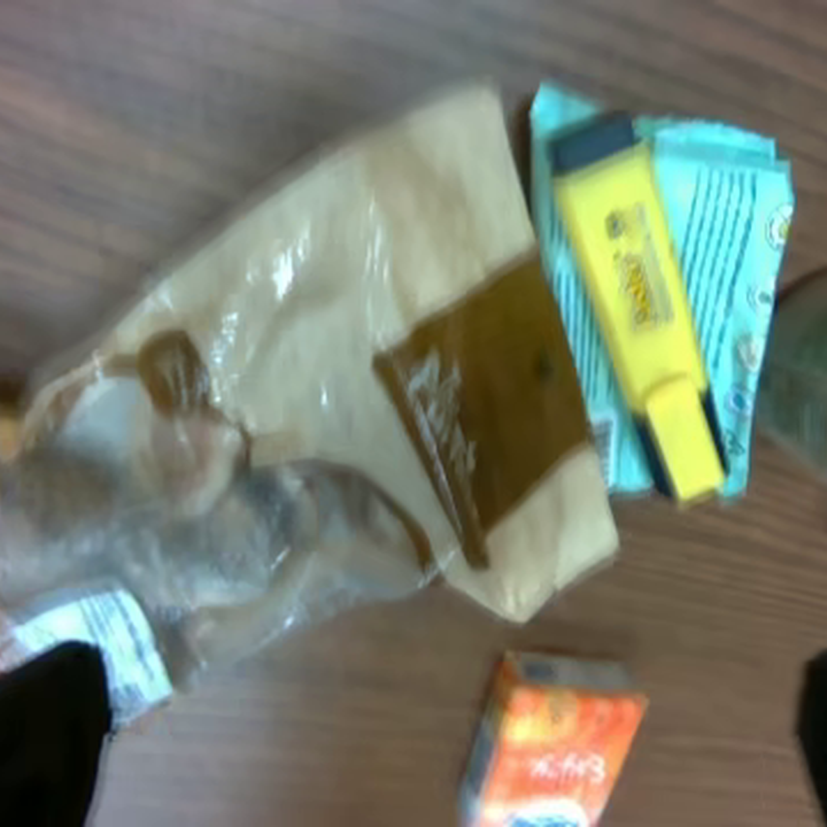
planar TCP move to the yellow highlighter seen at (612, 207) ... 3.8cm right / 3.9cm up.
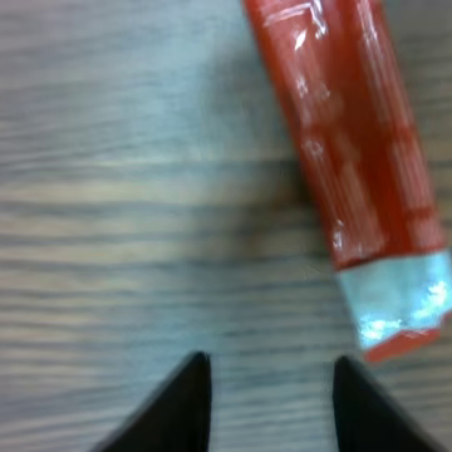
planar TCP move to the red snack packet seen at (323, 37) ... 1.1cm right / 7.2cm up.
